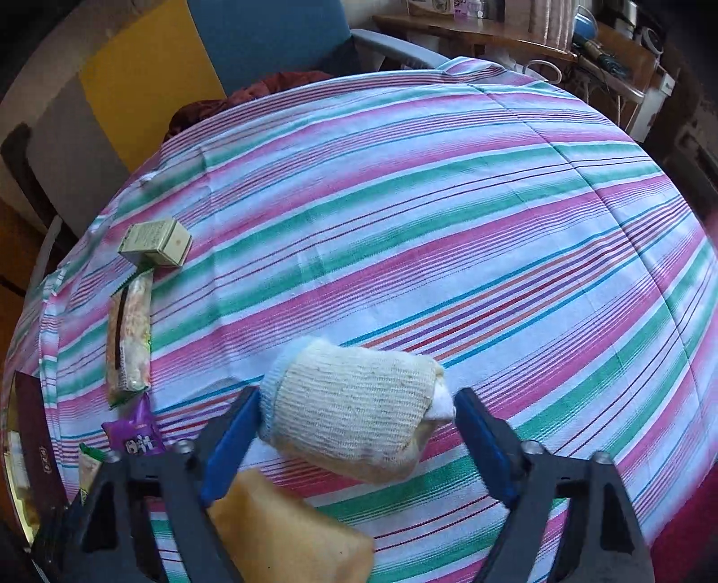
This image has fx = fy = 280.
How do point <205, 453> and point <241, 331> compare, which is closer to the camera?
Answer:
point <205, 453>
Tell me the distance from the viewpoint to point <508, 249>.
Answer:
approx. 154 millimeters
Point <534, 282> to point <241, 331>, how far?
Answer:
approx. 183 millimeters
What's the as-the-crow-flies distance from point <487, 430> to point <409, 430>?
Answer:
approx. 27 millimeters
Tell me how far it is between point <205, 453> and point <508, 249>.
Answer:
approx. 186 millimeters
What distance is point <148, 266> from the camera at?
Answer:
approx. 189 millimeters
